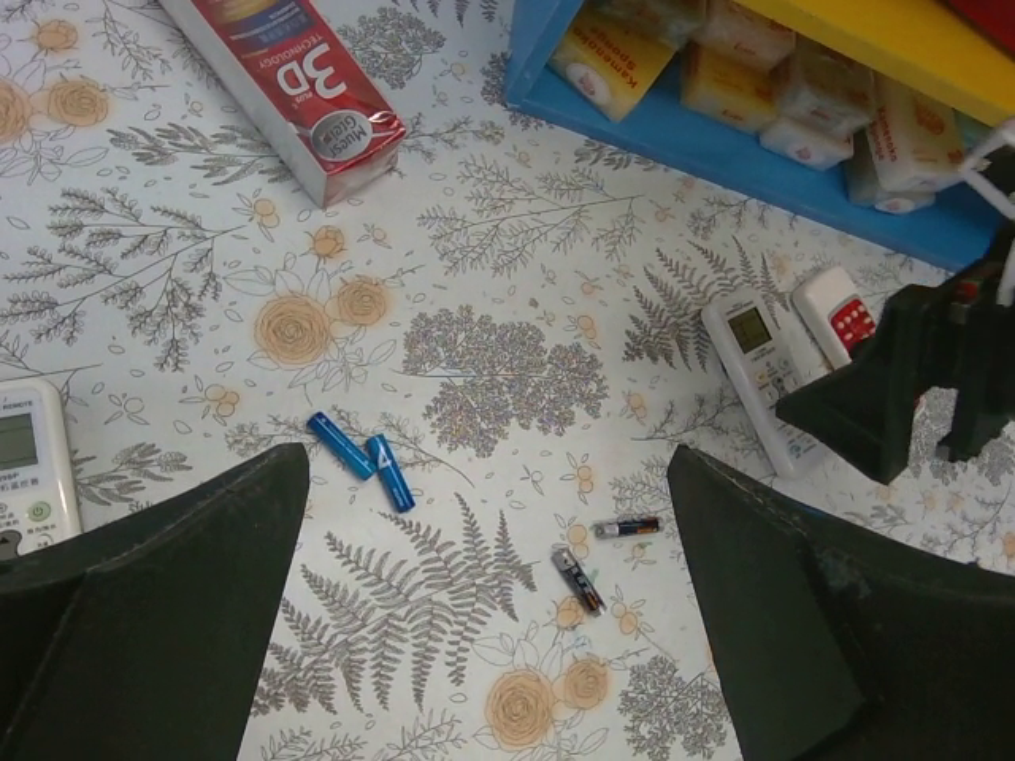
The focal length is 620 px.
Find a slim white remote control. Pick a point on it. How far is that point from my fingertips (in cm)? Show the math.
Where the fingertips would meet: at (489, 461), depth ≈ 14.9 cm
Slim white remote control: at (752, 349), depth ≈ 41.6 cm
Ahead = object depth - fingertip depth = 41.6 - 14.9 = 26.7 cm
Right of the fingertips ≈ 17.4 cm
Down from the fingertips ≈ -4.3 cm
Straight-line distance = sqrt(ahead^2 + right^2 + down^2) = sqrt(26.7^2 + 17.4^2 + (-4.3)^2) = 32.2 cm
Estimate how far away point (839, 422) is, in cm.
33.5
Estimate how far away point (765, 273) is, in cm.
46.4
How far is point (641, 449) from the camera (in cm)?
39.3
